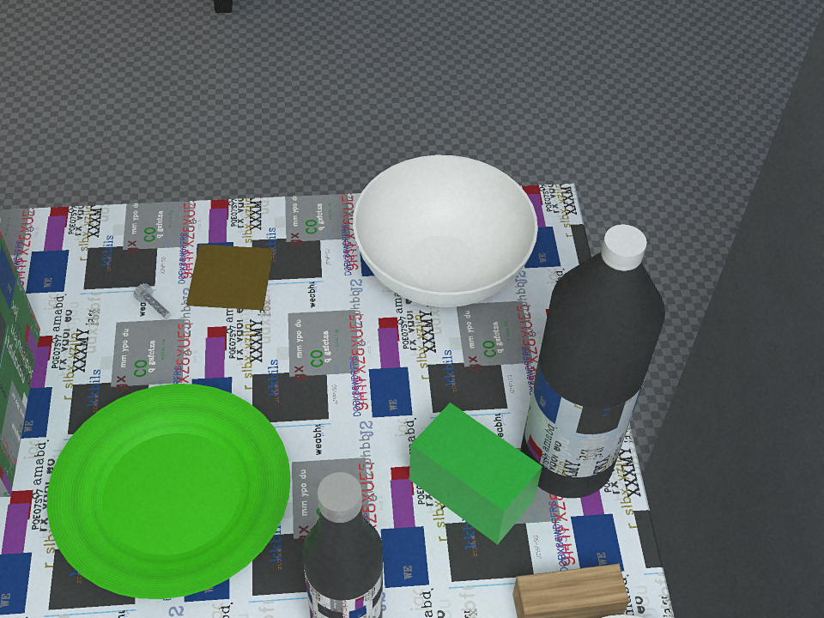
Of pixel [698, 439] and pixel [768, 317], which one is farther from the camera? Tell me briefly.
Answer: Of pixel [768, 317] and pixel [698, 439], the camera is farther from pixel [698, 439].
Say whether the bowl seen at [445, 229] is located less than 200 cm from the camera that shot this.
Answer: yes
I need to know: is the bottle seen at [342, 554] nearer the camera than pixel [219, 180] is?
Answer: yes
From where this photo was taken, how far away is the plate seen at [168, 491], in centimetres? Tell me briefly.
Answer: The camera sees the plate seen at [168, 491] at a depth of 102.8 cm.
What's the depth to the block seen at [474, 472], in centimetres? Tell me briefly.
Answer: The block seen at [474, 472] lies at roughly 97.9 cm from the camera.
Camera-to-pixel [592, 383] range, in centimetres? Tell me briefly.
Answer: From the viewpoint of this photo, pixel [592, 383] is 88.7 cm away.
